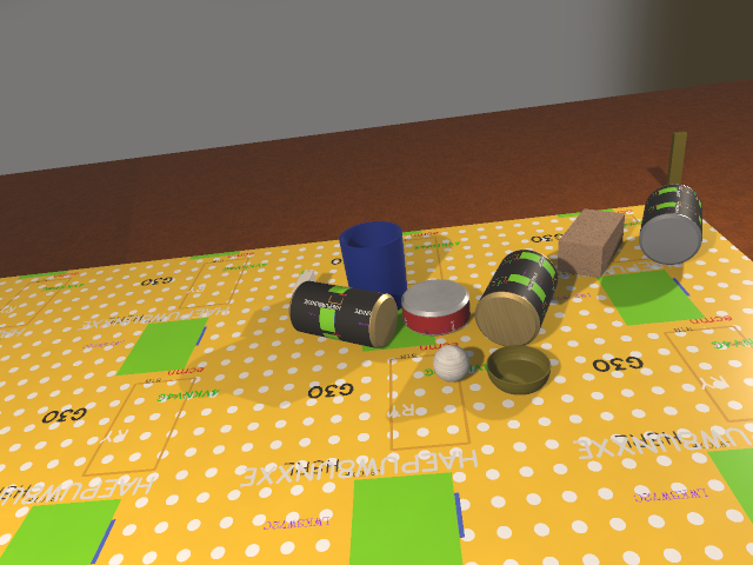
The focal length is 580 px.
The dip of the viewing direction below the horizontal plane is 30 deg.
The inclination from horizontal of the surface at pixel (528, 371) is 0 deg.
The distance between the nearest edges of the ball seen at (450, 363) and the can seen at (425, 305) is 5.8cm.
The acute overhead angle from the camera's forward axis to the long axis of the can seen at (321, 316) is 57 deg.
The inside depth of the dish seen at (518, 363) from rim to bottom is 1.6cm.
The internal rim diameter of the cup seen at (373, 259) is 7.4cm.
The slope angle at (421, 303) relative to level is 0 deg.
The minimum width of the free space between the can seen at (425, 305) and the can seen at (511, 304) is 2.1cm.
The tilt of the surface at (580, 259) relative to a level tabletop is 90 deg.
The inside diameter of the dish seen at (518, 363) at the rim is 6.4cm.
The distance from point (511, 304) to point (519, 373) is 7.5cm.
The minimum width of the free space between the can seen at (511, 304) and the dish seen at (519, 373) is 1.3cm.
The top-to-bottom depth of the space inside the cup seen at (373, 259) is 9.3cm.
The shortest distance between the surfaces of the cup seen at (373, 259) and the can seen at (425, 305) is 1.1cm.
